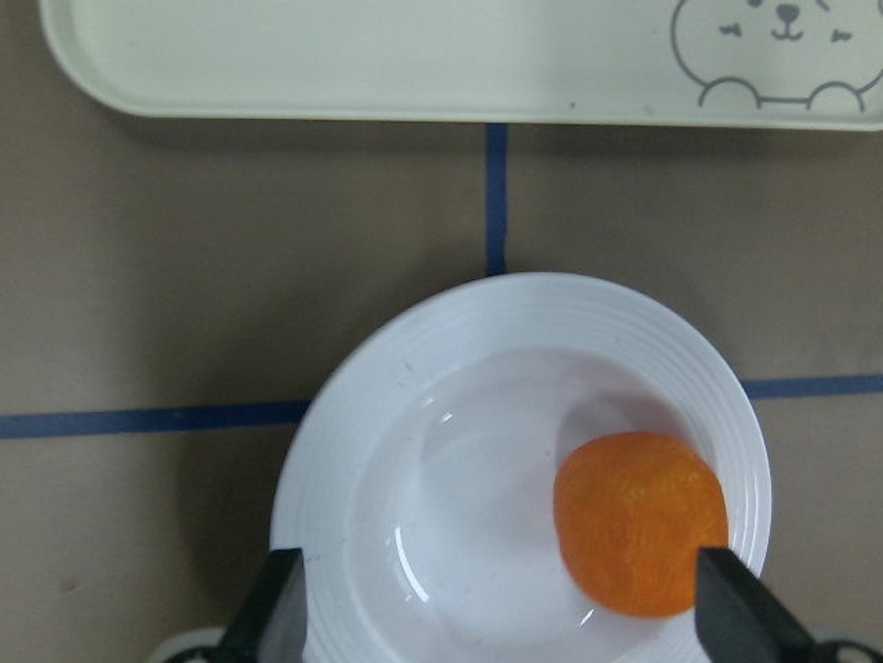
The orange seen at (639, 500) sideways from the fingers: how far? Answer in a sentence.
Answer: The horizontal offset in the image from the tool tip to the orange seen at (639, 500) is 6.2 centimeters right.
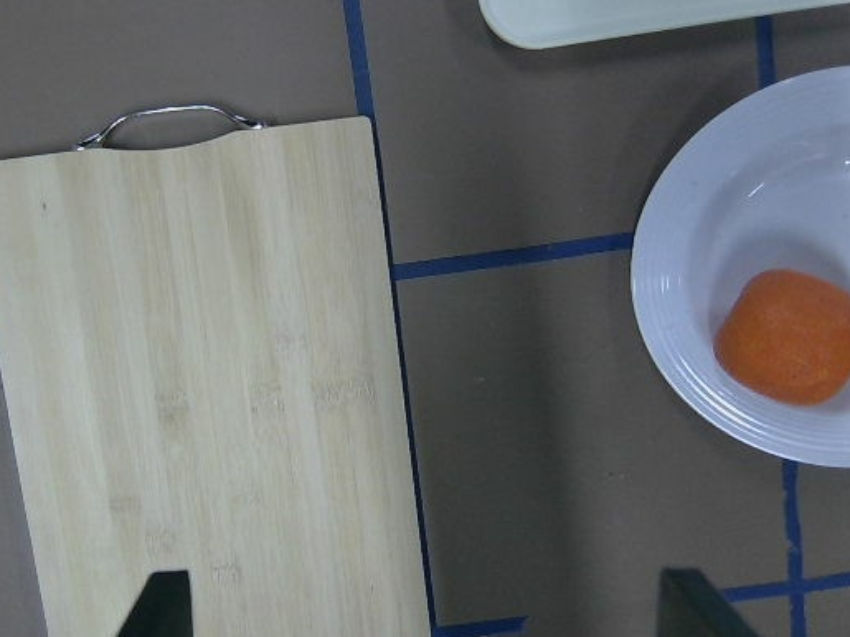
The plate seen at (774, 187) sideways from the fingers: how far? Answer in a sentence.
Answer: The horizontal offset in the image from the tool tip to the plate seen at (774, 187) is 22.7 centimeters right.
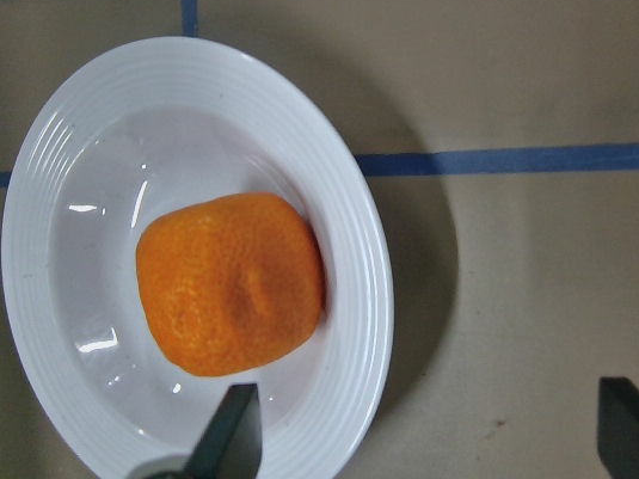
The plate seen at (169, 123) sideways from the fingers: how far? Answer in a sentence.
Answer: The horizontal offset in the image from the tool tip to the plate seen at (169, 123) is 11.2 centimeters left.
